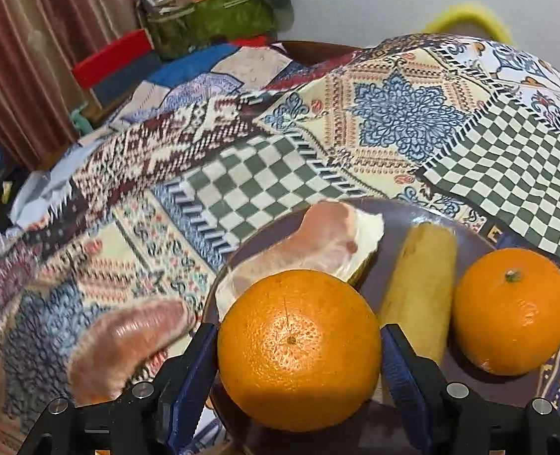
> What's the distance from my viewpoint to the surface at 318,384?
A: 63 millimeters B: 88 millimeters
B
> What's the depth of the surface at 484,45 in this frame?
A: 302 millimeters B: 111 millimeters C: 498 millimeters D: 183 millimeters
A
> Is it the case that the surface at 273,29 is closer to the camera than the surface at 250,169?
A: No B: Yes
A
